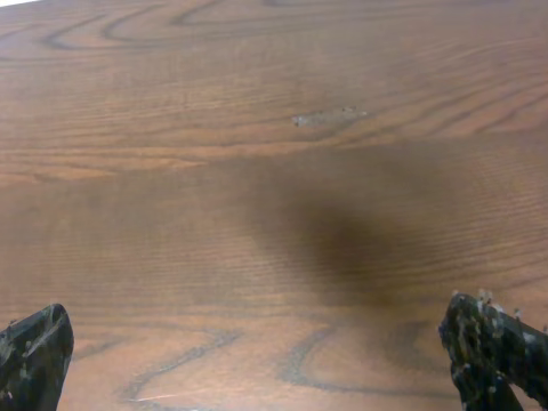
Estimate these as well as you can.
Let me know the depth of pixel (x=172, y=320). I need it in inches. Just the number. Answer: 13.2
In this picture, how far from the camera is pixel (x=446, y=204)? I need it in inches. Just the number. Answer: 14.4
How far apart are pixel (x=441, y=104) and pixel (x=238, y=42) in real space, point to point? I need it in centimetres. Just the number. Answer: 26.1
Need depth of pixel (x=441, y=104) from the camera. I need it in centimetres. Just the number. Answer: 41.7
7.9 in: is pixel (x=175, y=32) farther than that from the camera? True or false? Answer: true
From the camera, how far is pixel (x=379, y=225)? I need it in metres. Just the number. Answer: 0.361
